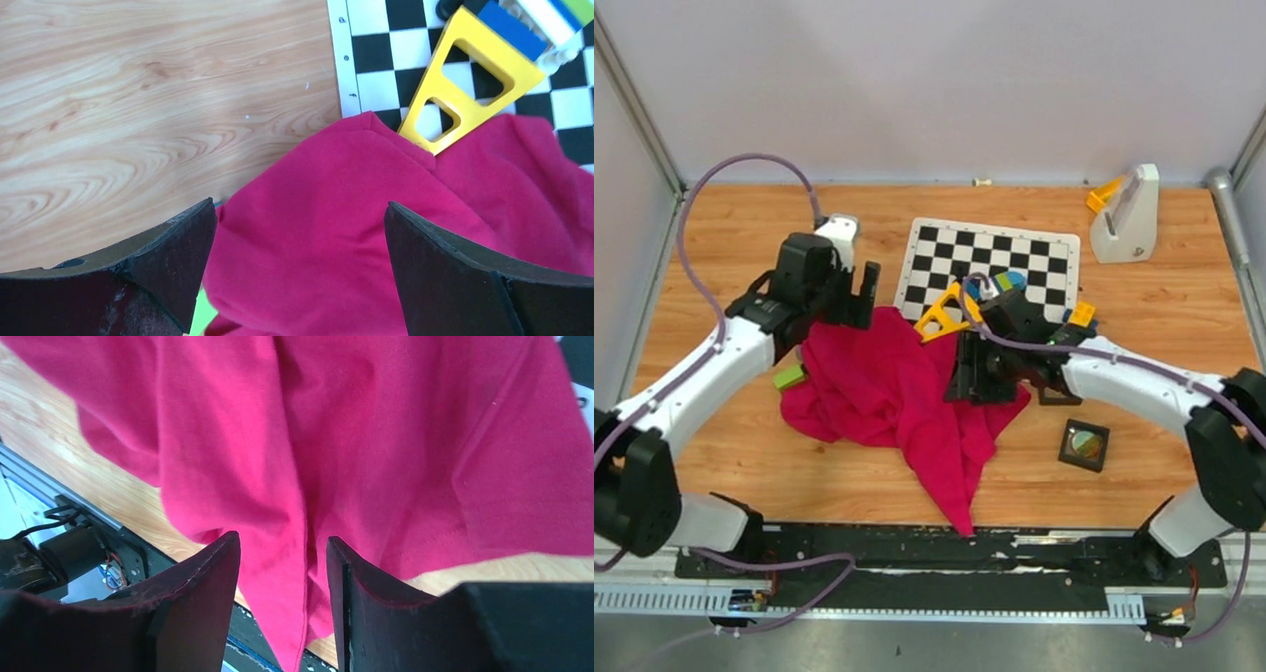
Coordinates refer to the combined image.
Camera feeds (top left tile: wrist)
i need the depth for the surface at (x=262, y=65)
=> approximately 289 millimetres
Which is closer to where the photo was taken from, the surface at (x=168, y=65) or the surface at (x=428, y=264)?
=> the surface at (x=428, y=264)
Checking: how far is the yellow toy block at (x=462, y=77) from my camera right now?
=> approximately 286 millimetres
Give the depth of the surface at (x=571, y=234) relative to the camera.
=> approximately 276 millimetres
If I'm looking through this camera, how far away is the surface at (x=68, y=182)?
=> approximately 287 millimetres
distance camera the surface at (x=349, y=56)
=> approximately 288 millimetres
